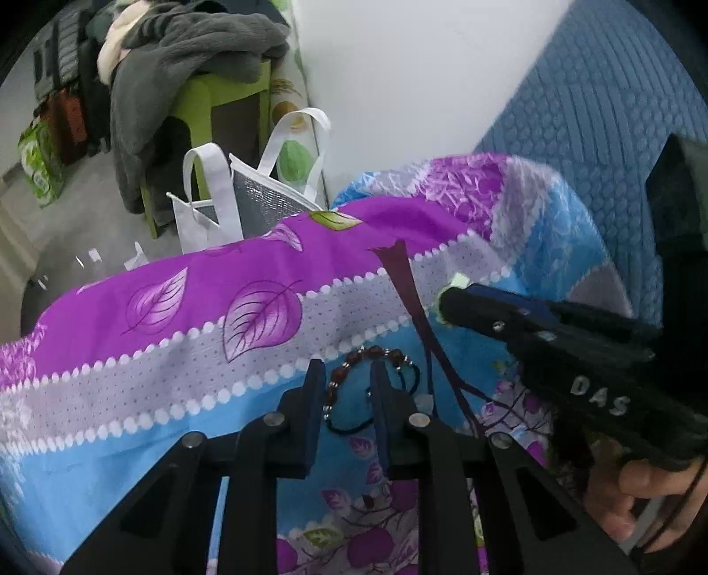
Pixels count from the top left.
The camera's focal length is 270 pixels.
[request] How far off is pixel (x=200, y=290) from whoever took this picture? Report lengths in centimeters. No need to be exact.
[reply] Approximately 13 centimetres.
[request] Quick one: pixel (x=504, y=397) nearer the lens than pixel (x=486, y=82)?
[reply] Yes.
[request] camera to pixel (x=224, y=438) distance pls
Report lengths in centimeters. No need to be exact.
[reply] Approximately 7 centimetres.
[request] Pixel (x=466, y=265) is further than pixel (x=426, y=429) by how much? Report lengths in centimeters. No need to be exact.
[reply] Approximately 11 centimetres.
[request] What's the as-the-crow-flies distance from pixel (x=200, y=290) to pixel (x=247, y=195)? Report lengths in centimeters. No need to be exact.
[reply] Approximately 36 centimetres.
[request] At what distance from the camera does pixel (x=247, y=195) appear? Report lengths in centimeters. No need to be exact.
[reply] Approximately 43 centimetres.
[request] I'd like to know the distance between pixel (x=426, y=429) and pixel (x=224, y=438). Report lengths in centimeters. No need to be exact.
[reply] Approximately 6 centimetres.
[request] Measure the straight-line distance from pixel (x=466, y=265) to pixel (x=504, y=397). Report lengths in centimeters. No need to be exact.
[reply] Approximately 10 centimetres.
